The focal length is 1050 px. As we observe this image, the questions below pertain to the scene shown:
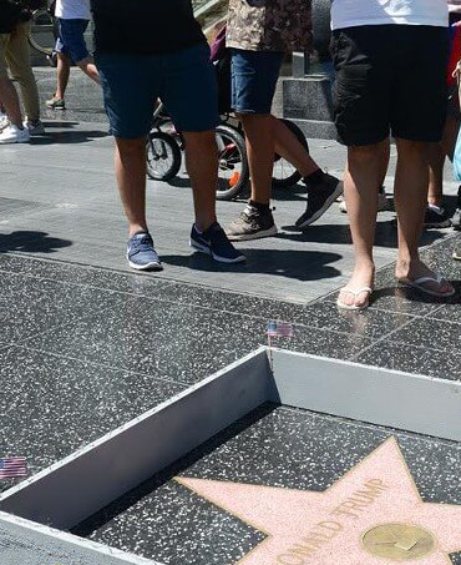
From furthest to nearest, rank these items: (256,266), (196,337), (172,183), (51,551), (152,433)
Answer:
(172,183) → (256,266) → (196,337) → (152,433) → (51,551)

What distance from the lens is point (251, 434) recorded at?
314cm

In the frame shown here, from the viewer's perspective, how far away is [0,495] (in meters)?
2.36

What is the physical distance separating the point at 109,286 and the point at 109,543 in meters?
2.27

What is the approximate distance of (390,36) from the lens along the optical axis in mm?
4047

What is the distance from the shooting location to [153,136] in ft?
23.6

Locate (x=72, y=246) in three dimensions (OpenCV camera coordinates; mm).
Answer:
(-816, -189, 5487)

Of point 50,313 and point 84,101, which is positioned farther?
point 84,101

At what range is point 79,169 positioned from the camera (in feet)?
26.1

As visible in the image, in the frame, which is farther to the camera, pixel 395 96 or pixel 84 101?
pixel 84 101

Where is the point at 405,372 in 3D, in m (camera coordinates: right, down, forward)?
(0.54, 0.28, 3.25)

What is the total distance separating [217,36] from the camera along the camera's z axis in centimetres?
660

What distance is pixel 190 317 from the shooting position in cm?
425

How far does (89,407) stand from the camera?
336 cm

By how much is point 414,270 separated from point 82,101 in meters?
8.69

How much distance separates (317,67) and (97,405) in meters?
7.74

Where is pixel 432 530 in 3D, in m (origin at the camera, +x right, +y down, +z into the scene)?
(0.50, 0.61, 2.57)

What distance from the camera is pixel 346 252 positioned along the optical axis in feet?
17.3

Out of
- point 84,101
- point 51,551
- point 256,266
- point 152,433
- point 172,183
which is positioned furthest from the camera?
point 84,101

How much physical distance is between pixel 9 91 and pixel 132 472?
23.0 ft

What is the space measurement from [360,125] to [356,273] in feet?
2.11

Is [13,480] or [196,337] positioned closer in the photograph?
[13,480]

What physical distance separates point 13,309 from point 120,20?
4.42ft
